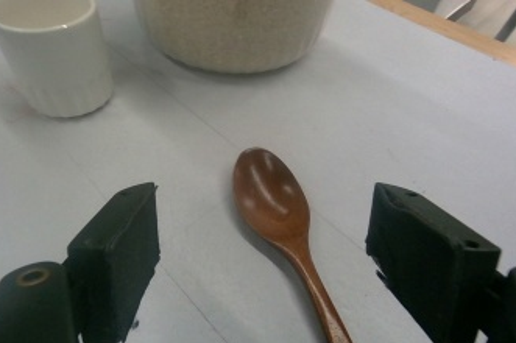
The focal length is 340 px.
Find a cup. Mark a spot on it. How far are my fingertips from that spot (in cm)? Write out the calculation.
Where the fingertips would meet: at (260, 206), depth ≈ 11.2 cm
Cup: at (50, 53), depth ≈ 20.2 cm
Forward = object depth - fingertip depth = 20.2 - 11.2 = 9.0 cm
Right of the fingertips ≈ -11.8 cm
Down from the fingertips ≈ -8.6 cm
Distance = √(forward² + right² + down²) = √(9.0² + (-11.8)² + (-8.6)²) = 17.2 cm
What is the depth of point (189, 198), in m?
0.212
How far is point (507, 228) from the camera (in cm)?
21.8
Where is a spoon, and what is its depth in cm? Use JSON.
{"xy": [281, 226], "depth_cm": 18.9}
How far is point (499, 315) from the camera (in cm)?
6.5
